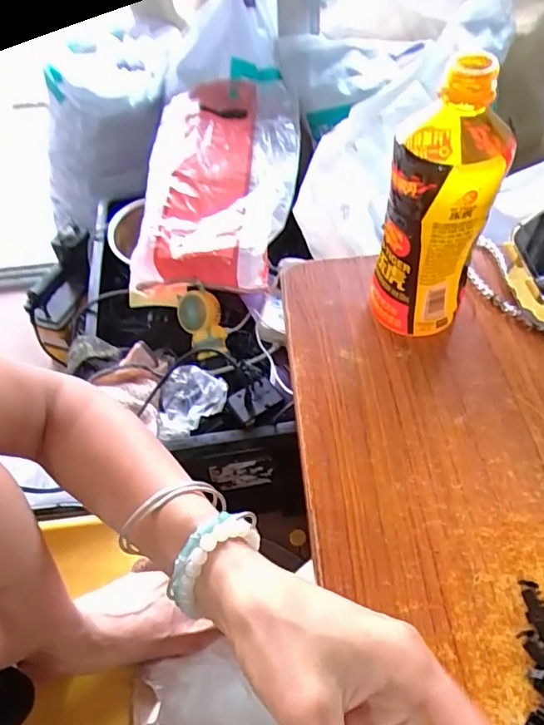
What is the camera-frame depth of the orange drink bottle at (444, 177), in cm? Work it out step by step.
Edges: (489, 53), (385, 328)
Actual size across the line of sight ≈ 20.6 cm
Size in the image = √((489 − 385)² + (328 − 53)²) = 294 px
Focal length ≈ 520 px
Distance = focal length × actual size ÷ size in the image = 520 × 20.6 ÷ 294 = 36.4 cm
